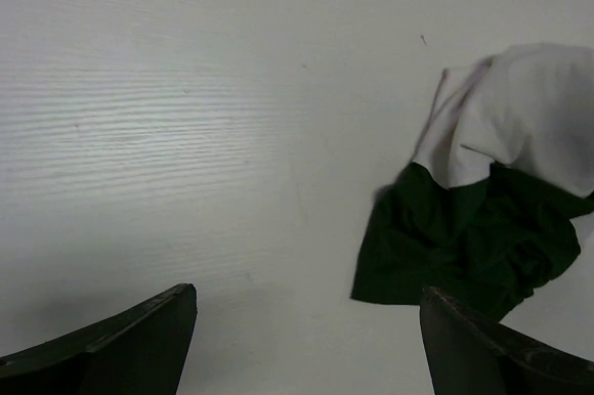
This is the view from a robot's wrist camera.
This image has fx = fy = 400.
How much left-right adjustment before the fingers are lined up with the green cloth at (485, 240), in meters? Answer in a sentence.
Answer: The left/right gap between the gripper fingers and the green cloth at (485, 240) measures 0.157 meters to the right.
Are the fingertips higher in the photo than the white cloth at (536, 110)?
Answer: No.
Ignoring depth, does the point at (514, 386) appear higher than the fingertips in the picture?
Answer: No.
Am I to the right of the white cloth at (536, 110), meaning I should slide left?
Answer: no
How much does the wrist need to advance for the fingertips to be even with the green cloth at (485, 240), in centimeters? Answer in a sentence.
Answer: Looking down the gripper's axis, the fingertips are behind the green cloth at (485, 240) by 15.9 centimeters.
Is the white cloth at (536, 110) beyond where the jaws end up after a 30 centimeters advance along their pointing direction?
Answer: no
